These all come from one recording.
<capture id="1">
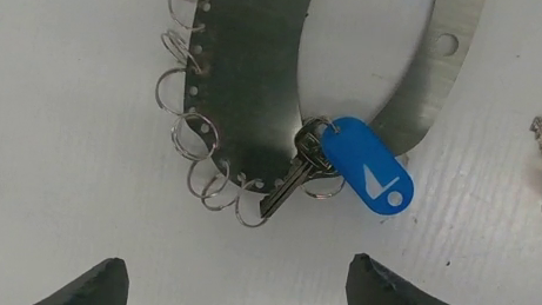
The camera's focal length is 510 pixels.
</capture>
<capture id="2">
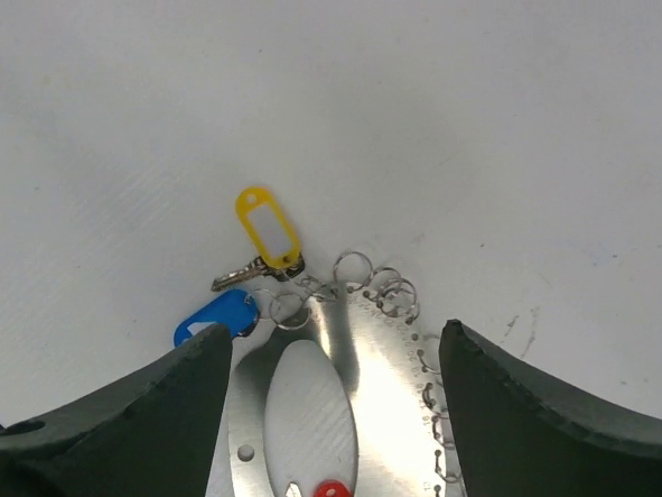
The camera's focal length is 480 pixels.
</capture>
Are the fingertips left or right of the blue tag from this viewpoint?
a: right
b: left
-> a: right
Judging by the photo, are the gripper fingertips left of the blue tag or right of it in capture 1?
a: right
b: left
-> b: left
